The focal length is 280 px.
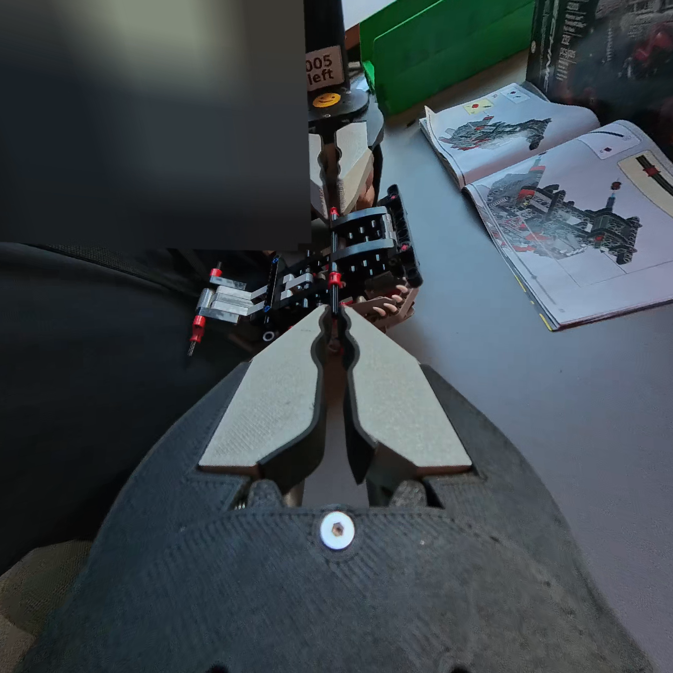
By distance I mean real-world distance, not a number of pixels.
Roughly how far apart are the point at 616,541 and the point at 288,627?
16.6 centimetres

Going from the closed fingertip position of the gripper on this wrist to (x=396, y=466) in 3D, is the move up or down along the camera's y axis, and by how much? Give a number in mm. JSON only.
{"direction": "down", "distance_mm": 44}

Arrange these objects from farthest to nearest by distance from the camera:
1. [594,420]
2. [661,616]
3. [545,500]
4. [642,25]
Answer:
1. [642,25]
2. [594,420]
3. [661,616]
4. [545,500]

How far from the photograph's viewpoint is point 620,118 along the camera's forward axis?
25.0 centimetres

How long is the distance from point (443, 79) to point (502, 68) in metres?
0.08

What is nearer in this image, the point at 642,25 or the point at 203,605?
the point at 203,605

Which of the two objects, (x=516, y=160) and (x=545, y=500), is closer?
(x=545, y=500)

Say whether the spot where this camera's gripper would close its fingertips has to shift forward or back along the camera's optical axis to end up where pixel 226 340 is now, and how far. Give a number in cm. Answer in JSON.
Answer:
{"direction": "forward", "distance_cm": 8.1}

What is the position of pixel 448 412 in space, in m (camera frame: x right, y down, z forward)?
(0.031, 0.021, 0.078)

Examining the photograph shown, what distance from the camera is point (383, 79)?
44.3cm

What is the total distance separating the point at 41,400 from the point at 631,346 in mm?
333

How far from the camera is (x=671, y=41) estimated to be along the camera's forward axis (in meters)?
0.20

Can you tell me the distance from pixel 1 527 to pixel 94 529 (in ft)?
0.18

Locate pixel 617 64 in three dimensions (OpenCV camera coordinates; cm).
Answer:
(23.7, -22.9, 23.8)

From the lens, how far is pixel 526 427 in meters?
0.16

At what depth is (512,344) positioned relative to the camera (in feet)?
0.63

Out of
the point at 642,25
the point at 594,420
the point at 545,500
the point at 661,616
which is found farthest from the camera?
the point at 642,25

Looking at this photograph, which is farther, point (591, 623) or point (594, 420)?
point (594, 420)

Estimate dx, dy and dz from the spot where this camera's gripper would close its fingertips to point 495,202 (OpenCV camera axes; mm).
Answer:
(147, -110, 107)

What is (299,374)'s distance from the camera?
0.297ft

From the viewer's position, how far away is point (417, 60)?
0.43 m

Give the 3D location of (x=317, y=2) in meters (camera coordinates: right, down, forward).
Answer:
(-0.014, -0.238, 0.201)

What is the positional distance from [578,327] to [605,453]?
7.8 cm

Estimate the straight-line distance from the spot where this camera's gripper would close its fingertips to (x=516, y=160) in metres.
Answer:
0.28

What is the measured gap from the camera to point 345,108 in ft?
0.78

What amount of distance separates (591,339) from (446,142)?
306 millimetres

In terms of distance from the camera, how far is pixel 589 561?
4.96 inches
